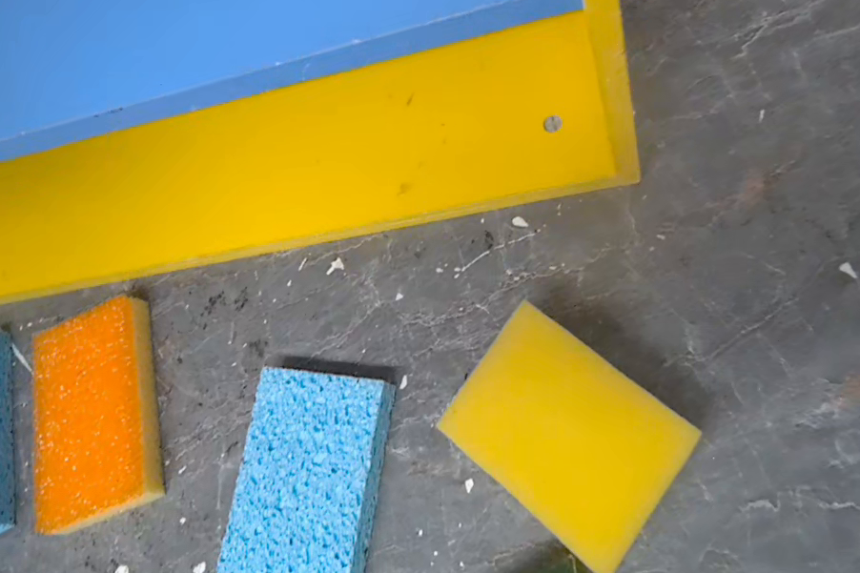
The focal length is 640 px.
Q1. After rotating the image 180 degrees, would the yellow sponge seen at (549, 418) be shown higher than the light blue sponge seen at (296, 545)?
A1. No

Q2. To guide a person at the camera from the yellow sponge seen at (549, 418) to the orange sponge seen at (98, 474), do I say go left or right?
A2. Left

Q3. Would nudging the light blue sponge seen at (296, 545) rightward in the camera's view give it more room from the orange sponge seen at (98, 474)?
A3. Yes

Q4. Using column numbers that increase to the right, is the column of the yellow sponge seen at (549, 418) the bigger number compared with the light blue sponge seen at (296, 545)?
A4. Yes

